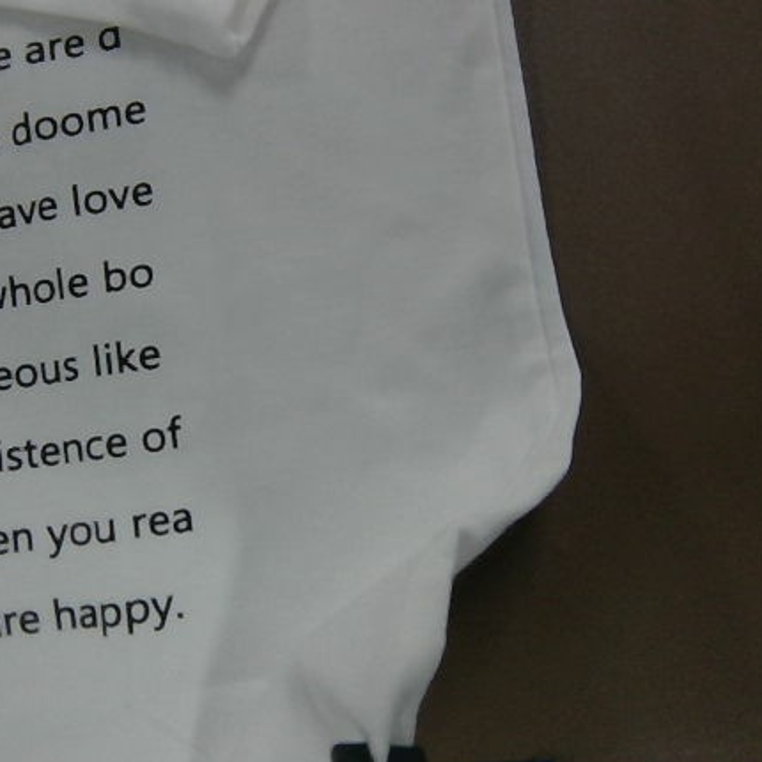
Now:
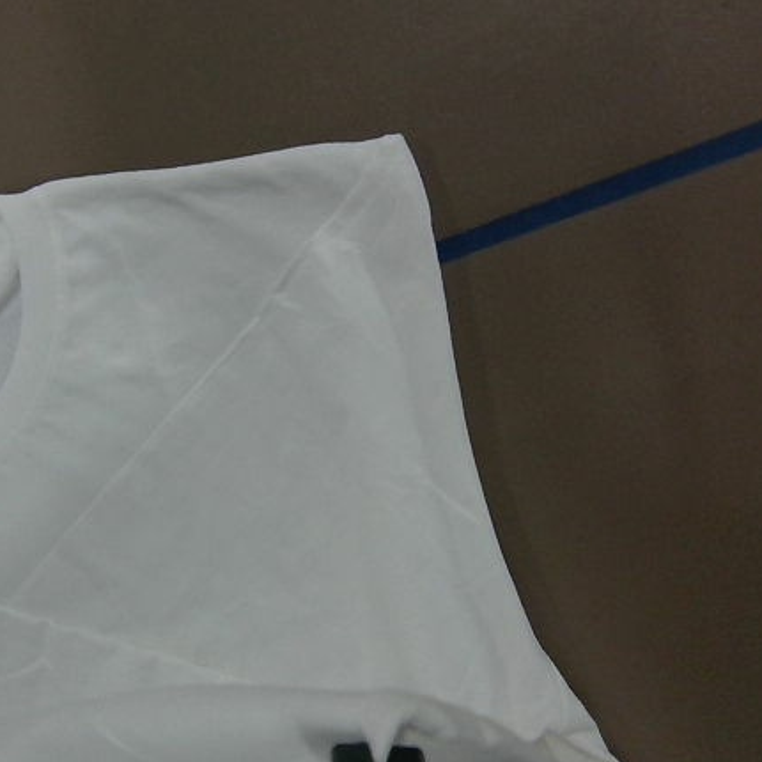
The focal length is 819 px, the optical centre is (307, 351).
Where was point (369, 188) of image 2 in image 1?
out of view
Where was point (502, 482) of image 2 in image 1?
out of view
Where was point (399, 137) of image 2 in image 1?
out of view
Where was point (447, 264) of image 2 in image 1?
out of view
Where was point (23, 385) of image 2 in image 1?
out of view
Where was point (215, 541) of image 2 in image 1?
out of view
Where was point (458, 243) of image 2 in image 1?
out of view
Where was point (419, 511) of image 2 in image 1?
out of view
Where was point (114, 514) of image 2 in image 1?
out of view
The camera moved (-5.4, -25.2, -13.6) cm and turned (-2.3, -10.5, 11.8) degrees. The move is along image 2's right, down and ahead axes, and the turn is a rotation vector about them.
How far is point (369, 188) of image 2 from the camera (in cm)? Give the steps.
In image 1: out of view, so can't triangulate
Estimated depth ≈ 35.7 cm
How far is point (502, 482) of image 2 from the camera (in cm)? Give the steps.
In image 1: out of view, so can't triangulate
Estimated depth ≈ 34.9 cm
